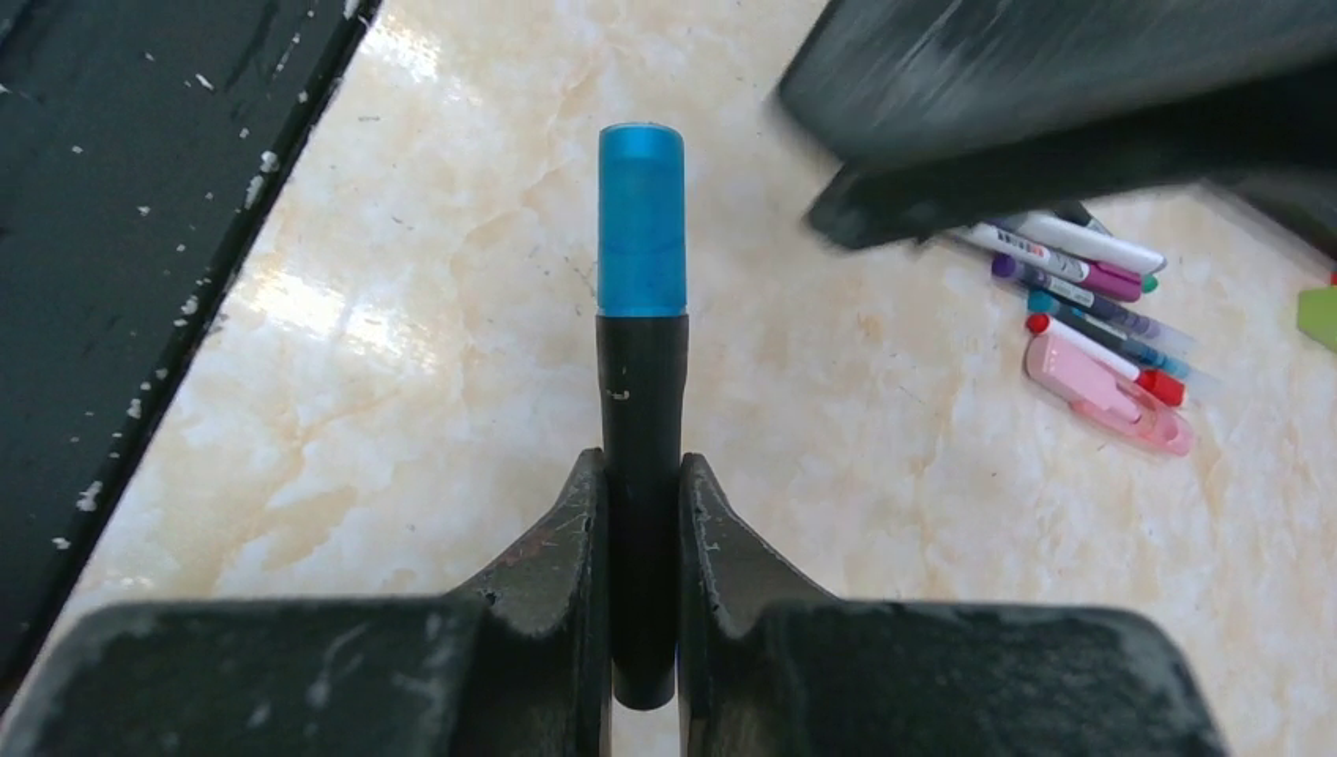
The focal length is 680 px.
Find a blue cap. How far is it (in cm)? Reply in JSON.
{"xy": [642, 196], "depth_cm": 11.3}
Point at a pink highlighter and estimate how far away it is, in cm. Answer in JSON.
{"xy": [1098, 393], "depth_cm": 31.8}
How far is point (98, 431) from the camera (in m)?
0.171
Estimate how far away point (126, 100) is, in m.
0.179
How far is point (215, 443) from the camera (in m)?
0.183
